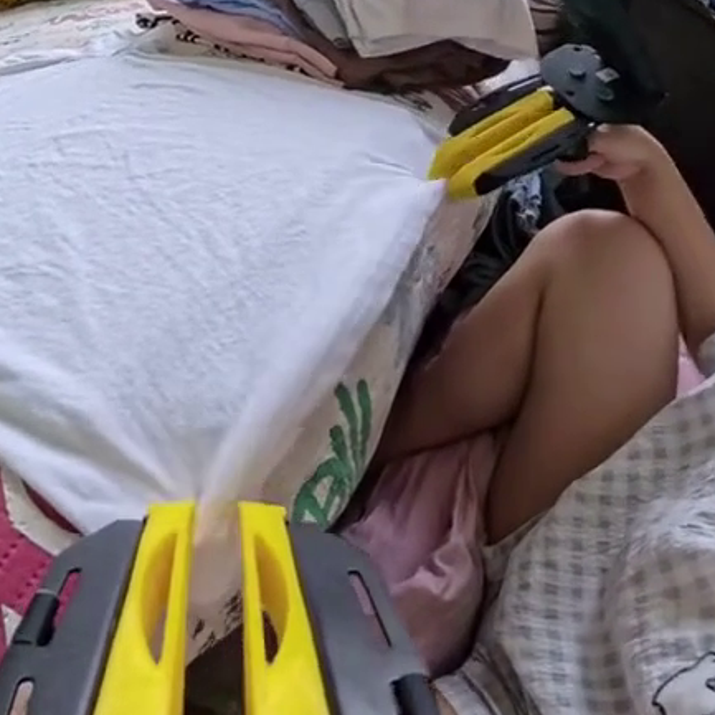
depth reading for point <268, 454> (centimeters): 21.2
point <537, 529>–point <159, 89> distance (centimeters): 59.4
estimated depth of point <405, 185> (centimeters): 38.8
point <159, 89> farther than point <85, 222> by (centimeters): 16.8
